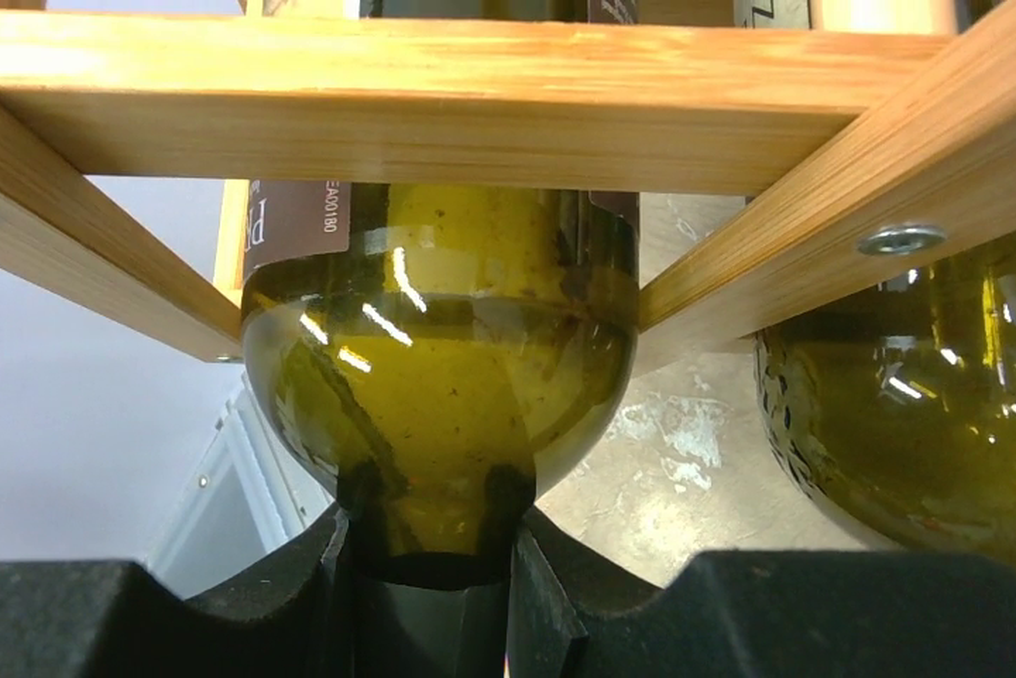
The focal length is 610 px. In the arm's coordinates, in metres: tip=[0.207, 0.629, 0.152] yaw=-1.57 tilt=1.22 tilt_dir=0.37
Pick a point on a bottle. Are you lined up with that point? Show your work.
Bottle: at (439, 339)
Where the gripper would land if it went straight down: (676, 517)
Offset right in the picture ≈ 0.047 m (measured in the arm's xy plane; from this camera angle, the point appears left of the landing spot)
Offset up in the picture ≈ 0.016 m
Picture right, in the arm's axes = (cos(yaw), sin(yaw)) = (cos(-1.57), sin(-1.57)) = (0.001, -1.000)
Picture up, in the arm's axes = (-sin(yaw), cos(yaw)) = (1.000, 0.001)
Move = offset right × picture right + offset up × picture up = 0.047 × (0.001, -1.000) + 0.016 × (1.000, 0.001) = (0.016, -0.047) m
Goal = tip + move = (0.207, 0.629) + (0.016, -0.047) = (0.223, 0.582) m
Distance to move = √(0.016² + (-0.047)²) = 0.050 m
Lined up (within 0.02 m)? 0.050 ≥ 0.02, so no
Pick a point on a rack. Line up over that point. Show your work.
Rack: at (3, 99)
Where the gripper would land if it went straight down: (676, 517)
Offset right in the picture ≈ 0.042 m (measured in the arm's xy plane; from this camera angle, the point appears left of the landing spot)
Offset up in the picture ≈ 0.029 m
Picture right, in the arm's axes = (cos(yaw), sin(yaw)) = (cos(-1.57), sin(-1.57)) = (0.001, -1.000)
Picture up, in the arm's axes = (-sin(yaw), cos(yaw)) = (1.000, 0.001)
Move = offset right × picture right + offset up × picture up = 0.042 × (0.001, -1.000) + 0.029 × (1.000, 0.001) = (0.029, -0.042) m
Goal = tip + move = (0.207, 0.629) + (0.029, -0.042) = (0.236, 0.587) m
Distance to move = √(0.029² + (-0.042)²) = 0.051 m
Already lined up (within 0.02 m)? 0.051 ≥ 0.02, so no
